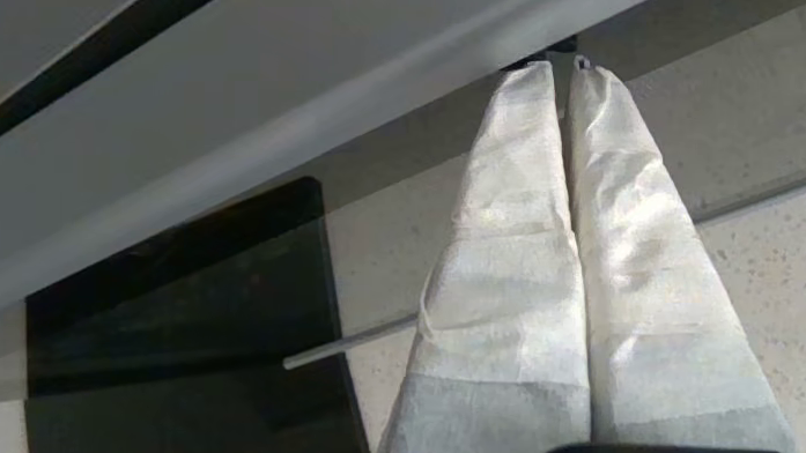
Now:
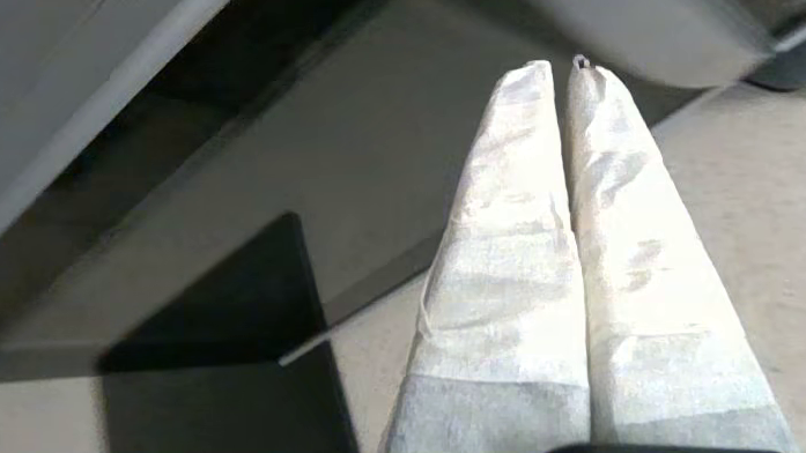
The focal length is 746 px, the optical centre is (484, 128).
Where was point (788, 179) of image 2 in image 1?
out of view
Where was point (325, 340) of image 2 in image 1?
[343, 339]
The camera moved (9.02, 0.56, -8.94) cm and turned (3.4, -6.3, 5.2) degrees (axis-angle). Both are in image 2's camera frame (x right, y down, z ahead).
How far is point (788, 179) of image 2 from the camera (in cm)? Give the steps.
Same point in image 1: out of view, so can't triangulate
Depth ≈ 36.4 cm
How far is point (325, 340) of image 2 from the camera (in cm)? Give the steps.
Same point in image 1: (343, 339)
Lens distortion: small
Corrected for the turn = (343, 339) rotated by (-3.4, 6.3, -5.2) degrees = (446, 393)
Shift in x = 446 - 325 = 121 px
Pixels from centre = 446 - 484 = -38 px
Depth = (focal length * move right - pixels from centre * move ahead) / shift = (746 * 9.02 - (-38) * (-8.94)) / 121 = (6728.92 - 339.72) / 121 = 6389.2 / 121 = 52.8 cm
